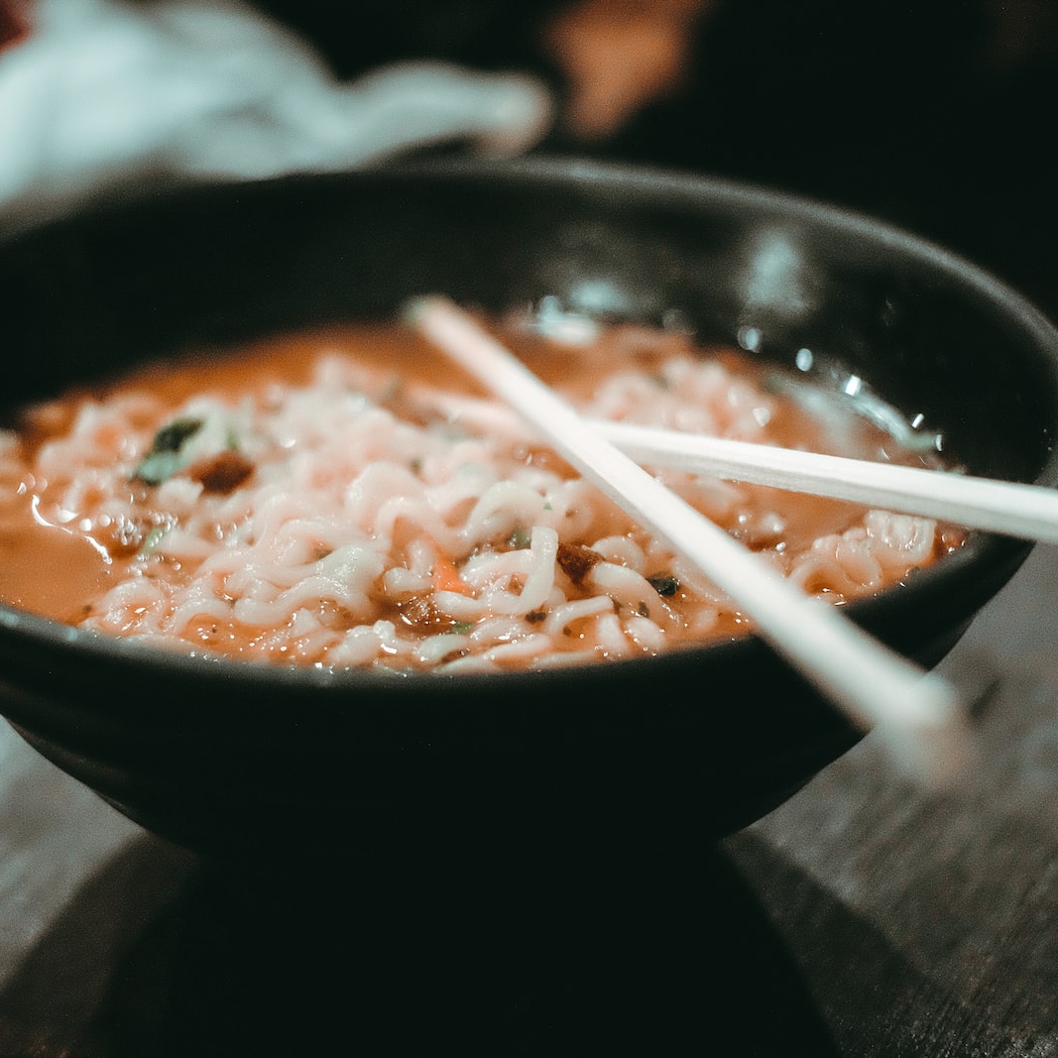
distance camera to the white chopstick at (731, 563): 210 millimeters
